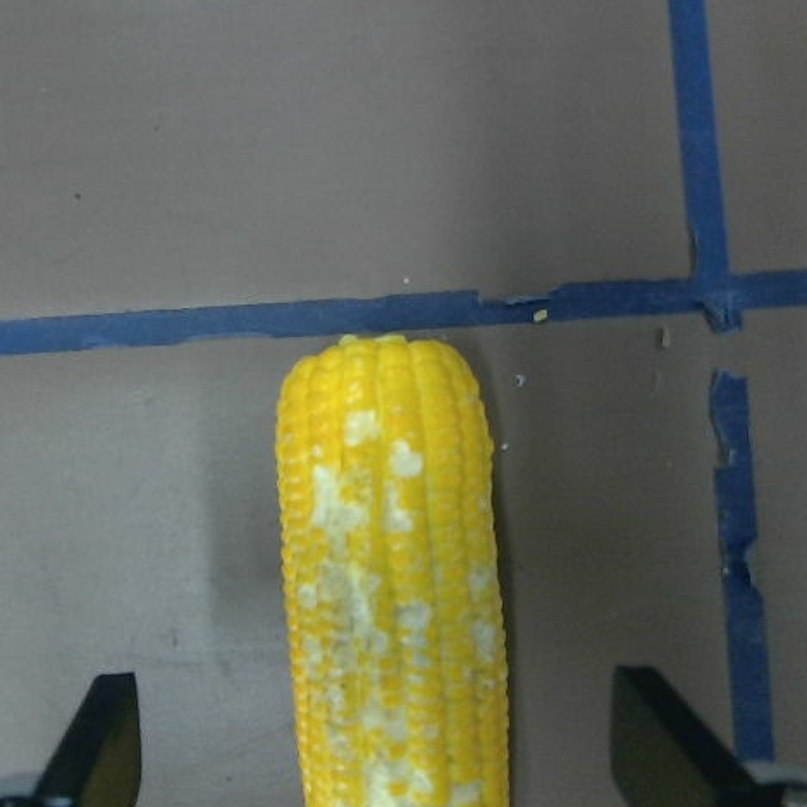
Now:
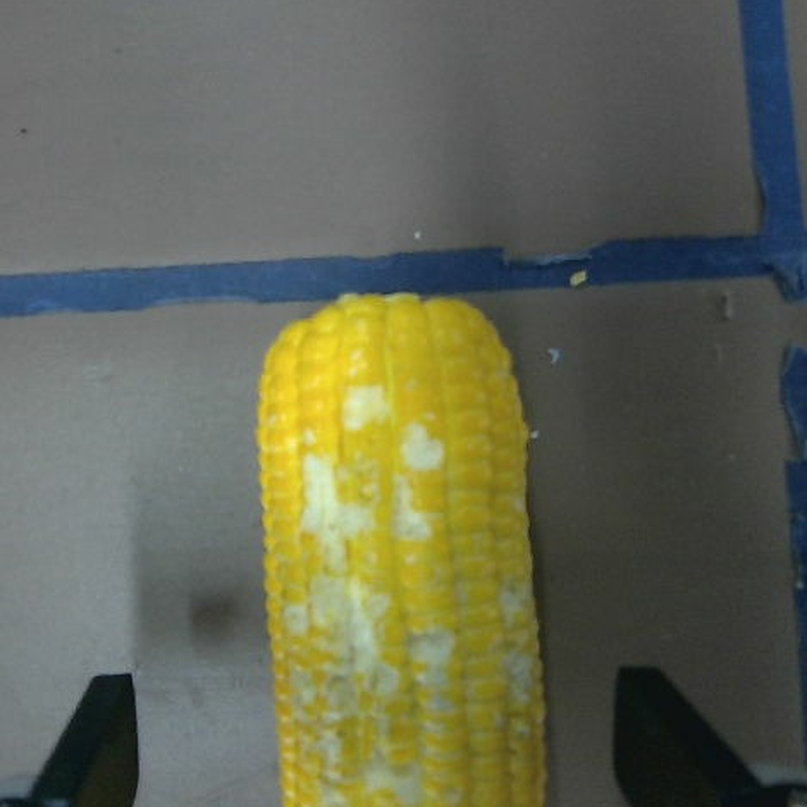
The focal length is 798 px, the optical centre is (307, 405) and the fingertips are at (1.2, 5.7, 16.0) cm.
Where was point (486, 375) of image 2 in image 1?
[456, 402]
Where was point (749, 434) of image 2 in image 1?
[683, 445]
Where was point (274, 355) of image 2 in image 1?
[288, 385]
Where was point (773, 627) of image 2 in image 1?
[704, 606]
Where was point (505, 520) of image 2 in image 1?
[472, 516]
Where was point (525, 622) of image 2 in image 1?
[489, 598]
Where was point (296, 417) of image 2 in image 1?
[307, 435]
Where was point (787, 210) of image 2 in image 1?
[715, 257]
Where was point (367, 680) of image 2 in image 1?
[363, 643]
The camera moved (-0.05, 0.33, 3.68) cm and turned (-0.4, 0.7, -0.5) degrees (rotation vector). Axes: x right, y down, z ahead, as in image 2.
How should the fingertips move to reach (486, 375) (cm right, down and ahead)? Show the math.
In image 1: (456, 402)
Lens distortion: small
Without the rotation = (456, 402) rotated by (0.4, -0.7, 0.5) degrees = (446, 398)
Disparity in x = 446 - 486 = -40 px
Pixels from centre = 446 - 307 = 139 px
Depth = (focal length * move right - pixels from centre * move ahead) / disparity = (798 * (-0.05) - 139 * 3.68) / (-40) = (-39.9 - 511.52) / (-40) = -551.42 / (-40) = 13.8 cm
Right of the camera = (x - centre x) * depth / focal length = (486 - 307) * 13.8 / 798 = 3.1 cm
Down from the camera = (y - centre y) * depth / focal length = (375 - 405) * 13.8 / 798 = -0.5 cm
Offset = (right, down, depth) - fingertips = (3.1, -0.5, 13.8) - (1.2, 5.7, 16.0) = (1.9, -6.2, -2.2) cm
Between the fingers? no
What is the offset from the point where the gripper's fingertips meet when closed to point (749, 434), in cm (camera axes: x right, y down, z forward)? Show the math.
In image 1: (683, 445)
Lens distortion: small
Without the rotation = (683, 445) rotated by (0.4, -0.7, 0.5) degrees = (671, 442)
Disparity in x = 671 - 749 = -78 px
Pixels from centre = 671 - 307 = 364 px
Depth = (focal length * move right - pixels from centre * move ahead) / disparity = (798 * (-0.05) - 364 * 3.68) / (-78) = (-39.9 - 1339.52) / (-78) = -1379.42 / (-78) = 17.7 cm
Right of the camera = (x - centre x) * depth / focal length = (749 - 307) * 17.7 / 798 = 9.8 cm
Down from the camera = (y - centre y) * depth / focal length = (434 - 405) * 17.7 / 798 = 0.6 cm
Offset = (right, down, depth) - fingertips = (9.8, 0.6, 17.7) - (1.2, 5.7, 16.0) = (8.6, -5.1, 1.7) cm
Between the fingers? no
